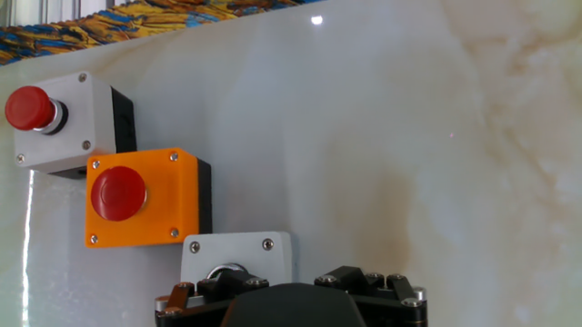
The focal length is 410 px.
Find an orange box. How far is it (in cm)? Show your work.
Pixel: (148, 208)
Opposite edges: (145, 150), (150, 245)
Size in the image = sqrt((150 - 145)**2 + (245 - 150)**2) = 95 px
True size ~ 7.2 cm
Depth = focal length * true size / size in the image = 410 * 7.2 / 95 = 31.1 cm
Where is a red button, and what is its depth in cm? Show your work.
Pixel: (118, 191)
Opposite edges: (98, 213), (138, 173)
Size in the image = sqrt((138 - 98)**2 + (213 - 173)**2) = 57 px
True size ~ 3.9 cm
Depth = focal length * true size / size in the image = 410 * 3.9 / 57 = 28.1 cm
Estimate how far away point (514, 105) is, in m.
0.342
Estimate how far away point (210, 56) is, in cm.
40.0
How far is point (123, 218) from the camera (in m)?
0.292
